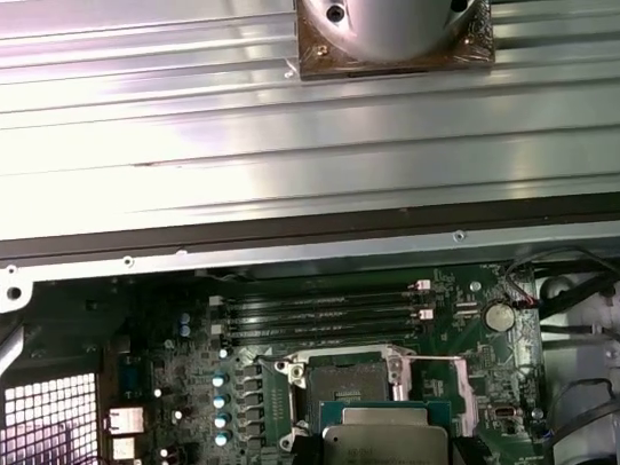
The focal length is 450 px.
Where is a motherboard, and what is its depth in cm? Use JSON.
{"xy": [233, 369], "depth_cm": 33.0}
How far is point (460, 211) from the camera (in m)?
0.187
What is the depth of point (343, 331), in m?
0.330
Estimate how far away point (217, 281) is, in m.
0.334
